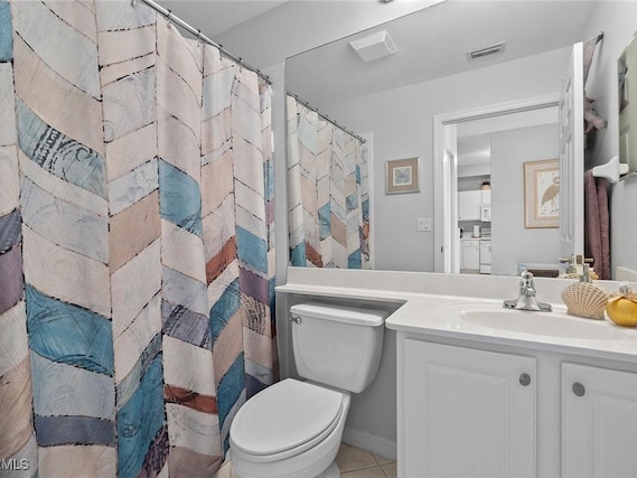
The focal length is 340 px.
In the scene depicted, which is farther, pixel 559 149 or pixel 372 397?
pixel 372 397

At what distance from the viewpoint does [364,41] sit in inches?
65.5

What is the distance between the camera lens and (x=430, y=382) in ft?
3.40

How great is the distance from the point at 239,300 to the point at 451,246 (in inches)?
39.5

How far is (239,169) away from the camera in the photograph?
162cm

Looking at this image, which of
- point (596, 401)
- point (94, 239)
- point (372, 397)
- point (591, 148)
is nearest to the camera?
point (596, 401)

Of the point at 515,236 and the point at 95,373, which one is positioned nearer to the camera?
the point at 95,373

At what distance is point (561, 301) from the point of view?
4.29 feet

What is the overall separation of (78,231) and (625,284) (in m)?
1.76

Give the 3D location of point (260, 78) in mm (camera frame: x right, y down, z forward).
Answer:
(-318, -867, 1824)

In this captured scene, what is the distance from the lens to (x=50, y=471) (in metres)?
1.00

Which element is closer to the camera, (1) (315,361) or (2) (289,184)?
(1) (315,361)

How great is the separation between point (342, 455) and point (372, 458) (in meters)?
0.15

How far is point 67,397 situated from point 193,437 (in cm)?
54

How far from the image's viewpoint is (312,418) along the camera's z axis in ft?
4.20

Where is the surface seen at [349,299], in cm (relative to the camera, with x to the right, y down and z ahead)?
(15, 29, 162)

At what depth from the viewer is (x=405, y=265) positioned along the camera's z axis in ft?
5.31

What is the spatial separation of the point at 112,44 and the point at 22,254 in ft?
2.44

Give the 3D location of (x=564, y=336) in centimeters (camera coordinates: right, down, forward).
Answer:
(80, 32, 112)

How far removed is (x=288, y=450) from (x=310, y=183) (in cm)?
128

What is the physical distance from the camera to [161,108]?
1.29 m

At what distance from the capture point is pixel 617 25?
120cm

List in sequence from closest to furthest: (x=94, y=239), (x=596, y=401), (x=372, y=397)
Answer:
(x=596, y=401)
(x=94, y=239)
(x=372, y=397)
